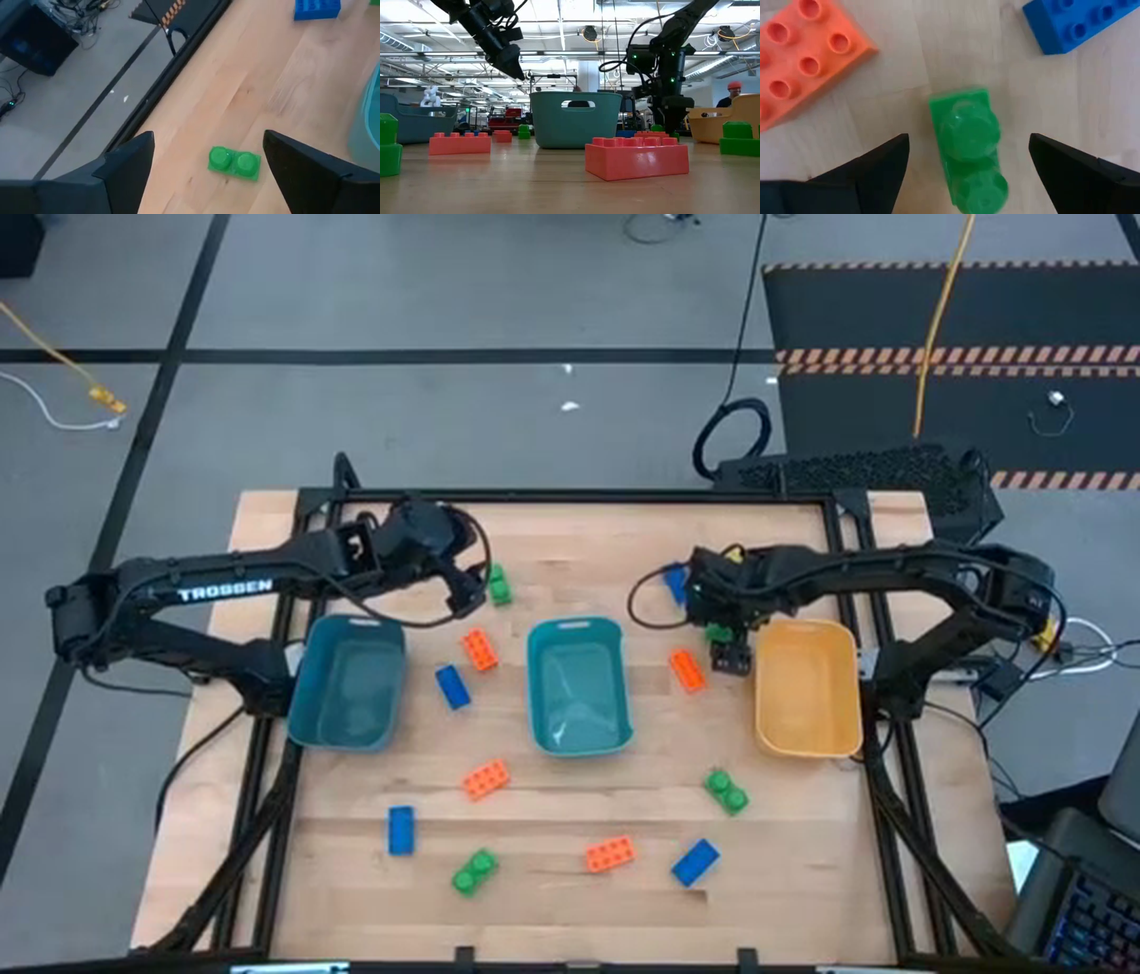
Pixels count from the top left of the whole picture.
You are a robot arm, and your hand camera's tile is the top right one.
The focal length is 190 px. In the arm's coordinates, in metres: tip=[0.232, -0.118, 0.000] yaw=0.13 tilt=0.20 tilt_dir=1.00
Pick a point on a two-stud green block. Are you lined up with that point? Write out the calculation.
Two-stud green block: at (967, 143)
Going straight down, the gripper lands at: (969, 140)
Error right in the image ≈ -0.006 m
Error up in the image ≈ 0.007 m
Image right, in the arm's axes = (cos(yaw), sin(yaw)) = (cos(0.13), sin(0.13)) = (0.992, 0.130)
Image up, in the arm's axes = (-sin(yaw), cos(yaw)) = (-0.130, 0.992)
Move = error right × image right + error up × image up = -0.006 × (0.992, 0.130) + 0.007 × (-0.130, 0.992) = (-0.007, 0.006) m
New position = tip + move = (0.232, -0.118) + (-0.007, 0.006) = (0.225, -0.112) m
Distance to move = √((-0.007)² + 0.006²) = 0.009 m
Lined up (within 0.02 m)? 0.009 < 0.02, so yes
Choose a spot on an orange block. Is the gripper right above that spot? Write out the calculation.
Orange block: at (801, 56)
Going straight down, the gripper lands at: (969, 140)
Error right in the image ≈ -0.077 m
Error up in the image ≈ 0.044 m
Image right, in the arm's axes = (cos(yaw), sin(yaw)) = (cos(0.13), sin(0.13)) = (0.992, 0.130)
Image up, in the arm's axes = (-sin(yaw), cos(yaw)) = (-0.130, 0.992)
Move = error right × image right + error up × image up = -0.077 × (0.992, 0.130) + 0.044 × (-0.130, 0.992) = (-0.082, 0.034) m
New position = tip + move = (0.232, -0.118) + (-0.082, 0.034) = (0.150, -0.084) m
Distance to move = √((-0.082)² + 0.034²) = 0.089 m
Lined up (within 0.02 m)? 0.089 ≥ 0.02, so no
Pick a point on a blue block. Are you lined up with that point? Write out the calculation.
Blue block: at (1071, 24)
Going straight down, the gripper lands at: (969, 140)
Error right in the image ≈ 0.048 m
Error up in the image ≈ 0.062 m
Image right, in the arm's axes = (cos(yaw), sin(yaw)) = (cos(0.13), sin(0.13)) = (0.992, 0.130)
Image up, in the arm's axes = (-sin(yaw), cos(yaw)) = (-0.130, 0.992)
Move = error right × image right + error up × image up = 0.048 × (0.992, 0.130) + 0.062 × (-0.130, 0.992) = (0.040, 0.068) m
New position = tip + move = (0.232, -0.118) + (0.040, 0.068) = (0.272, -0.050) m
Distance to move = √(0.040² + 0.068²) = 0.079 m
Lined up (within 0.02 m)? 0.079 ≥ 0.02, so no
